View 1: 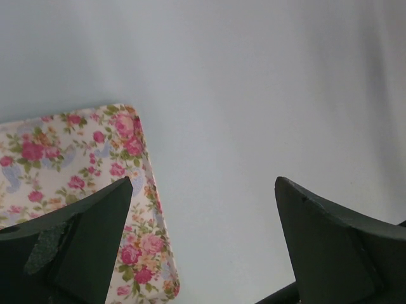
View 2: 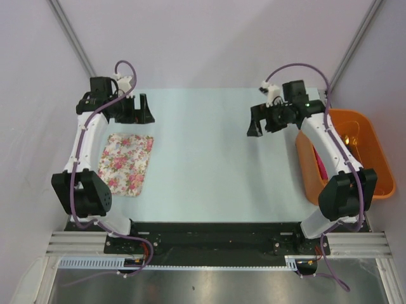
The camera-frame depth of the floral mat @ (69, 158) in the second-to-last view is 31.7 cm.
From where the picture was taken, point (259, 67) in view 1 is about 38.6 cm away.
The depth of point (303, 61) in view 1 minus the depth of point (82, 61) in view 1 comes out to 9.6 cm.
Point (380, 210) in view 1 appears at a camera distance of 49.8 cm.
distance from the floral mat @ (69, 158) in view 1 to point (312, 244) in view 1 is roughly 30.9 cm
